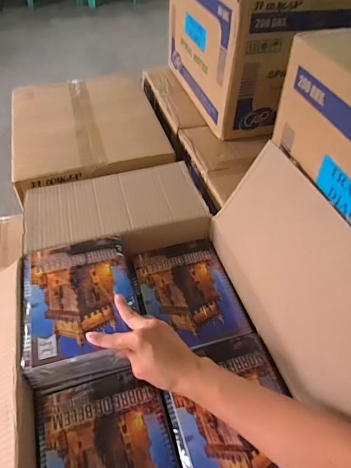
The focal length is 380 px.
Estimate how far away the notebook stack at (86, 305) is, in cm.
58.4
